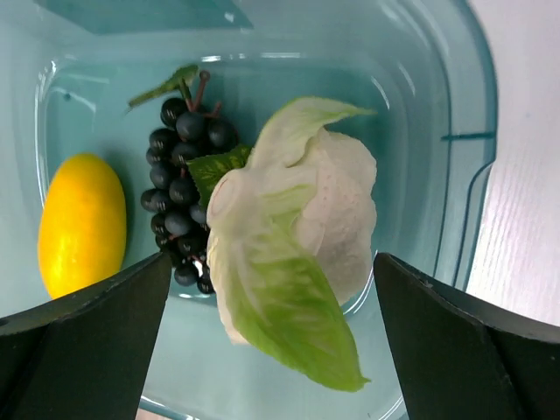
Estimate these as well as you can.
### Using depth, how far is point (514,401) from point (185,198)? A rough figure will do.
8 inches

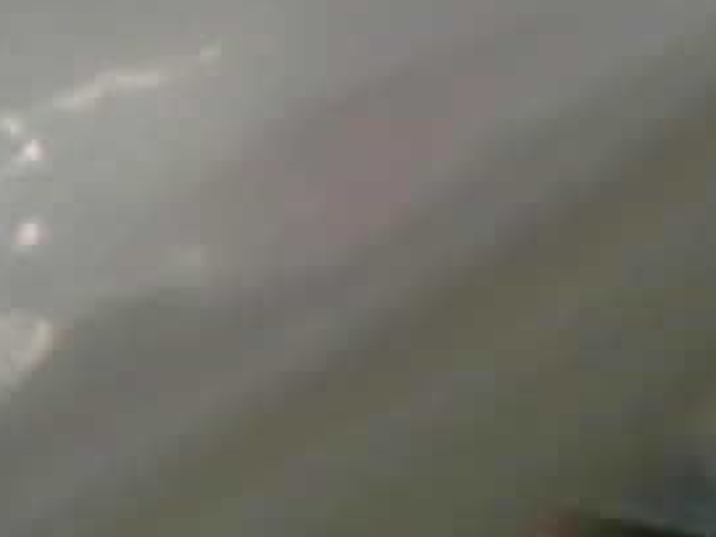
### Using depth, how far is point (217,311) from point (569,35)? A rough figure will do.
4 inches

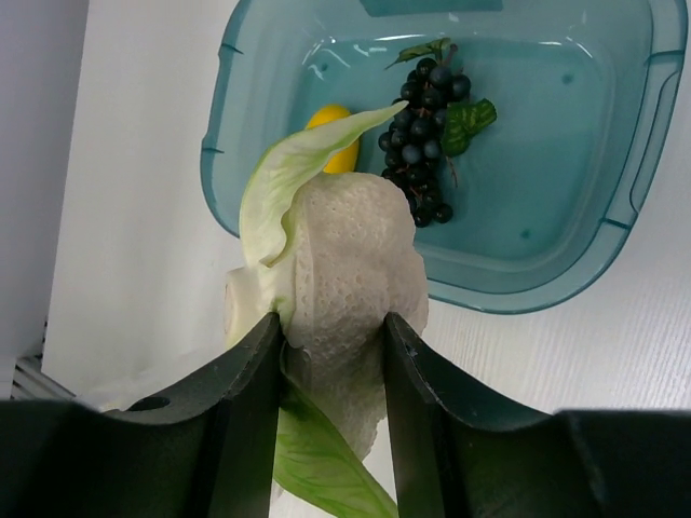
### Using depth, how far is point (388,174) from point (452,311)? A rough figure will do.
5 inches

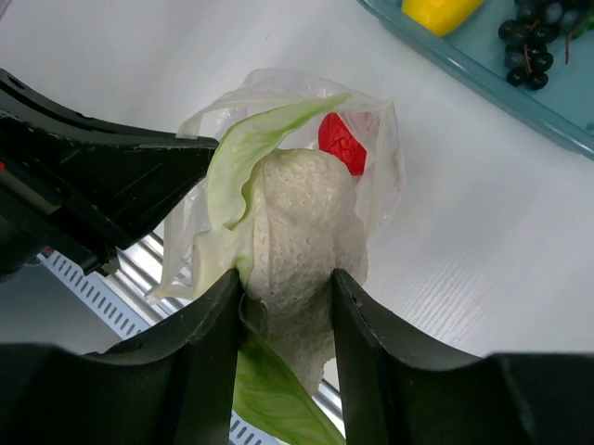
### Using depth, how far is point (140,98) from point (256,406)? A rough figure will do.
17 inches

